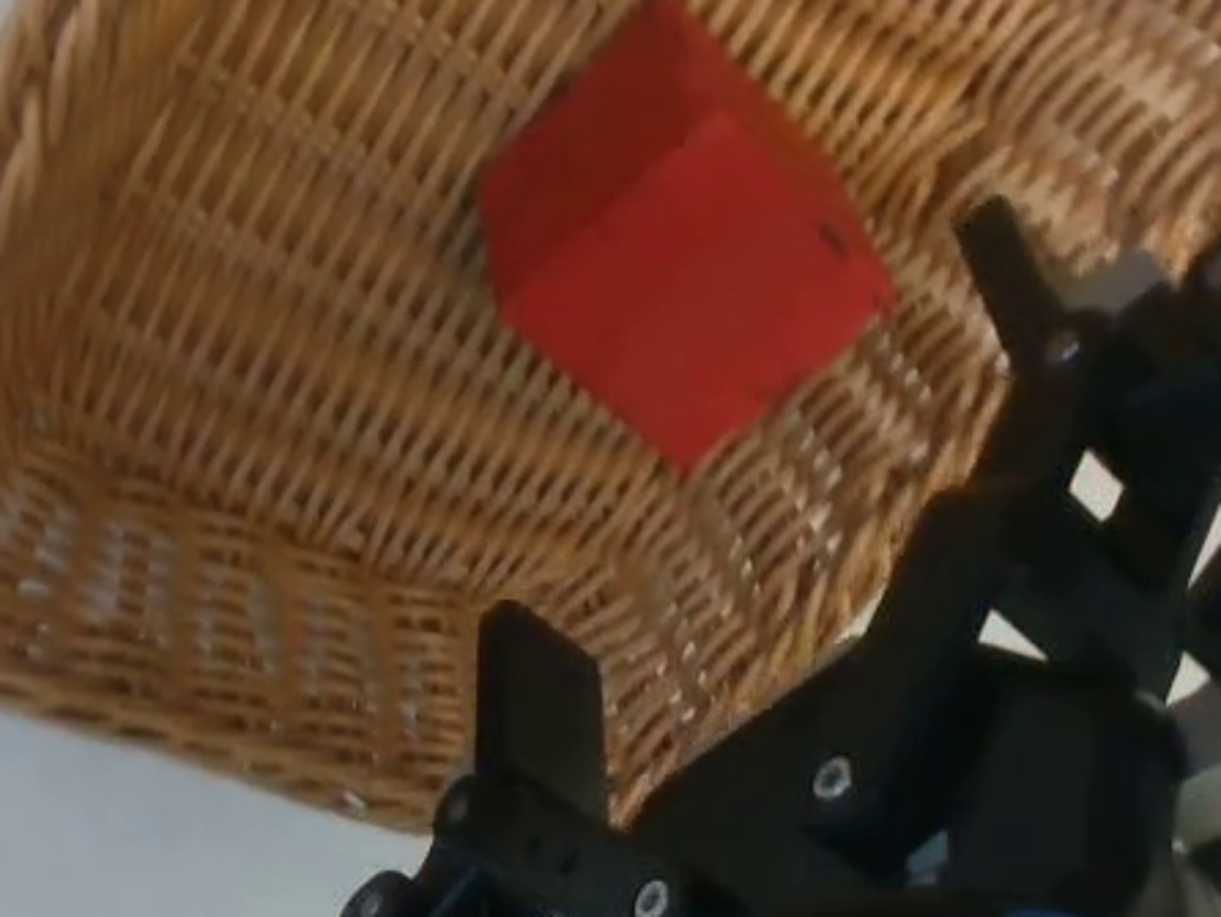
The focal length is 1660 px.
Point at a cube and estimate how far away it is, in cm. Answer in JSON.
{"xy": [680, 236], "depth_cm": 26.5}
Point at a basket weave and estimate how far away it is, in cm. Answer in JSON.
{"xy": [140, 450], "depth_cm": 35.1}
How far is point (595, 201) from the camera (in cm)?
26.6
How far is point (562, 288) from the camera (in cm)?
27.0
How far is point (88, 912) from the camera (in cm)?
47.2
